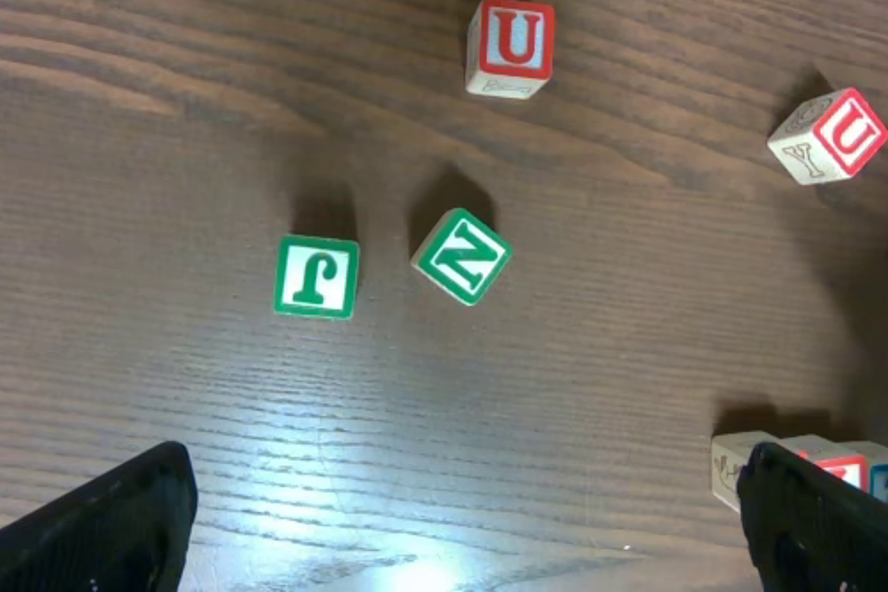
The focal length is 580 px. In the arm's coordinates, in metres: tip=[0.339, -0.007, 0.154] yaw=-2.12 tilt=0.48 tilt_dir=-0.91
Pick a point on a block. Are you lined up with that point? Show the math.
Block: at (832, 136)
Where the gripper would land: (391, 344)
Gap right in the image ≈ 0.191 m
Gap up in the image ≈ 0.094 m
Image right, in the arm's axes = (cos(yaw), sin(yaw)) = (cos(-2.12), sin(-2.12)) = (-0.522, -0.853)
Image up, in the arm's axes = (-sin(yaw), cos(yaw)) = (0.853, -0.522)
Move = gap right * image right + gap up * image up = 0.191 * (-0.522, -0.853) + 0.094 * (0.853, -0.522) = (-0.020, -0.212) m
New position = tip + move = (0.339, -0.007) + (-0.020, -0.212) = (0.319, -0.219) m
Length of the move = sqrt((-0.020)^2 + (-0.212)^2) = 0.213 m
Lined up (within 0.02 m)? 0.213 >= 0.02, so no
